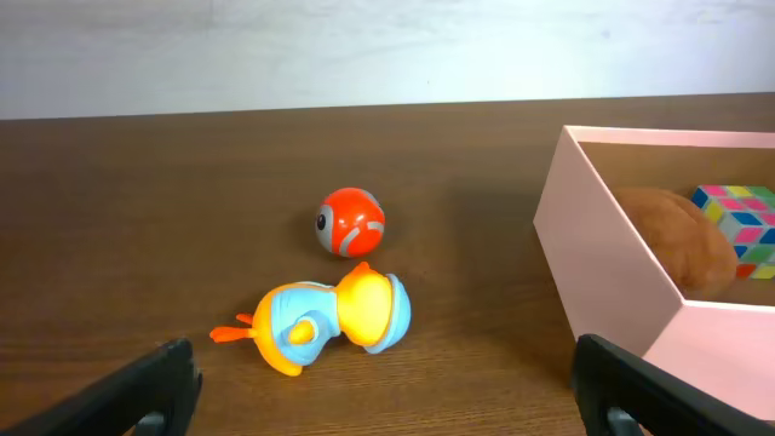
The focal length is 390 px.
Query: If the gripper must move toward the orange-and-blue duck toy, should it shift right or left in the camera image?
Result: Left.
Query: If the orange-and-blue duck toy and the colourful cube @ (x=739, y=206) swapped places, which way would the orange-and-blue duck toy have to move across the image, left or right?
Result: Right.
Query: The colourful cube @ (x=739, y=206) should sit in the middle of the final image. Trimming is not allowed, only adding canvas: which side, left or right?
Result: Right.
